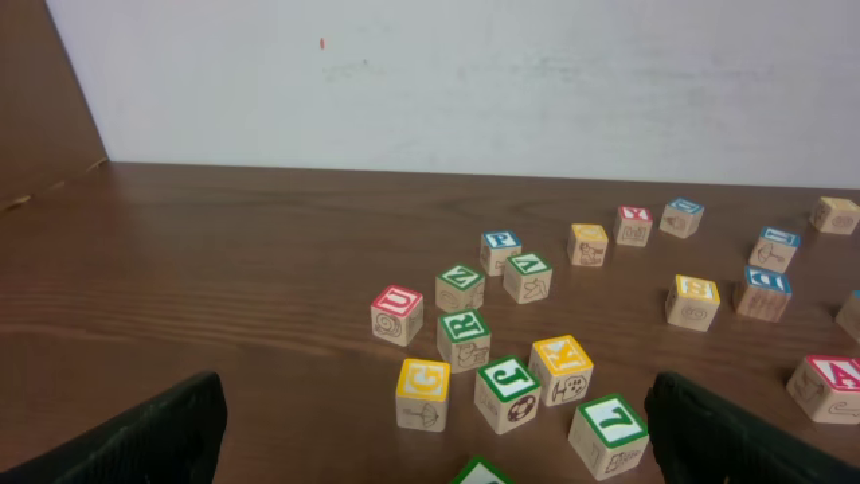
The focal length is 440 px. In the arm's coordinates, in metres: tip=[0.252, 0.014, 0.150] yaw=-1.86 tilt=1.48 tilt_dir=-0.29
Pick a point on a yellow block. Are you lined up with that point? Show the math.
Yellow block: pixel (425, 375)
Going straight down, the gripper lands: below the image
Gap right in the image ≈ -0.001 m
Gap up in the image ≈ 0.124 m
Image right, in the arm's axes = (cos(yaw), sin(yaw)) = (cos(-1.86), sin(-1.86)) = (-0.285, -0.958)
Image up, in the arm's axes = (-sin(yaw), cos(yaw)) = (0.958, -0.285)
Move = gap right × image right + gap up × image up = -0.001 × (-0.285, -0.958) + 0.124 × (0.958, -0.285) = (0.119, -0.034) m
Target = tip + move = (0.252, 0.014) + (0.119, -0.034) = (0.371, -0.020) m
Length of the move = √(0.119² + (-0.034)²) = 0.124 m
Lined up (within 0.02 m)? 0.124 ≥ 0.02, so no
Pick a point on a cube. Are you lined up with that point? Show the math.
Cube: pixel (559, 362)
Going straight down, the gripper lands: below the image
Gap right in the image ≈ 0.085 m
Gap up in the image ≈ 0.136 m
Image right, in the arm's axes = (cos(yaw), sin(yaw)) = (cos(-1.86), sin(-1.86)) = (-0.285, -0.958)
Image up, in the arm's axes = (-sin(yaw), cos(yaw)) = (0.958, -0.285)
Move = gap right × image right + gap up × image up = 0.085 × (-0.285, -0.958) + 0.136 × (0.958, -0.285) = (0.106, -0.120) m
Target = tip + move = (0.252, 0.014) + (0.106, -0.120) = (0.358, -0.106) m
Length of the move = √(0.106² + (-0.120)²) = 0.160 m
Lined up (within 0.02 m)? 0.160 ≥ 0.02, so no
